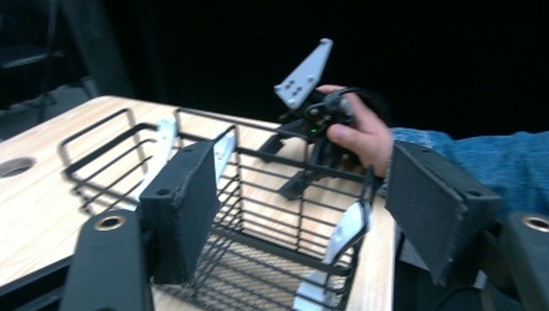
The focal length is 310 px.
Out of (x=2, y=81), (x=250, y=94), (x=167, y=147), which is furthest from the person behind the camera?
(x=2, y=81)

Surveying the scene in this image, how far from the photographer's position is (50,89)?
2141mm

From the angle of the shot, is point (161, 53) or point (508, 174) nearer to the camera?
point (508, 174)

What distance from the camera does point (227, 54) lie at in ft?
4.026

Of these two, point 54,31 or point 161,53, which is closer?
point 161,53

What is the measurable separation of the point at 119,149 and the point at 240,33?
2.703 feet

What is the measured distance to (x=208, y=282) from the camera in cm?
28.2

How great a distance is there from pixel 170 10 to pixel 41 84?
143.6 centimetres

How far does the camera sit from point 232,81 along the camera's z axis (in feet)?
4.218

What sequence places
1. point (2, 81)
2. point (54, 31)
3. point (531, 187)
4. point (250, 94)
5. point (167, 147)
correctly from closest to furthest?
point (167, 147) < point (531, 187) < point (250, 94) < point (54, 31) < point (2, 81)

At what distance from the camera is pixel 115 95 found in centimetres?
145.7

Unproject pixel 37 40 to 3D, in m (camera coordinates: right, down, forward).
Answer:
(-1.546, -0.750, 2.012)

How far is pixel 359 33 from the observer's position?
0.986 m

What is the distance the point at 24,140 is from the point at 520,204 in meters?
0.681

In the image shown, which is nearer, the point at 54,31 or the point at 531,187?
the point at 531,187

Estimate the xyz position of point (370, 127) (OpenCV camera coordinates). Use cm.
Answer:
(11.0, -3.2, 35.1)

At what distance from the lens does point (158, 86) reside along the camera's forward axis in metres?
1.491

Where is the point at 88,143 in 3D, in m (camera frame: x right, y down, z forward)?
(-0.295, -0.019, 0.486)

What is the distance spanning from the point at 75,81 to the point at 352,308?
8.440 feet

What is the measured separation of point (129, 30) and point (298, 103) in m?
1.356

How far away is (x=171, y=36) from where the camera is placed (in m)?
1.301

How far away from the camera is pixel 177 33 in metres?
1.280

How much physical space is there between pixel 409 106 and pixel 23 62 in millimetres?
1811
